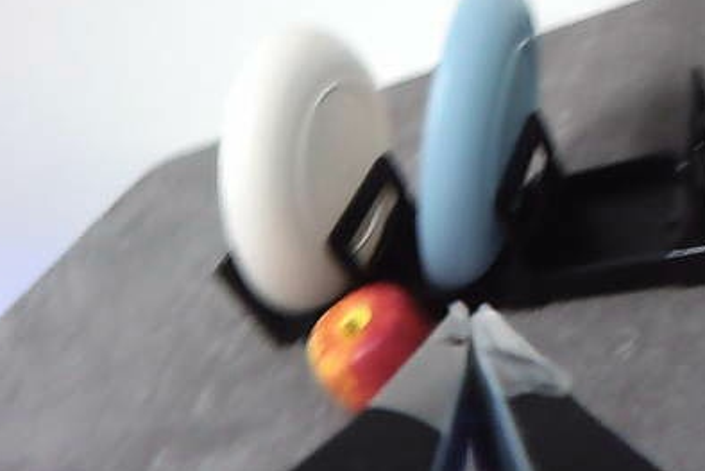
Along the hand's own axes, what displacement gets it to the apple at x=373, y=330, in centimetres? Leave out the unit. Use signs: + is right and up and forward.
(-5.4, -16.6, +26.6)

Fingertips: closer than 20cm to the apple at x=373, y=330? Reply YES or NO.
NO

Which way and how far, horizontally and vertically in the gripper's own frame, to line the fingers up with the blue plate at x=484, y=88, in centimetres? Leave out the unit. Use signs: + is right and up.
(+0.7, -3.4)

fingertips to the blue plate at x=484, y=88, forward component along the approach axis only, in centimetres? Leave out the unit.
28.1

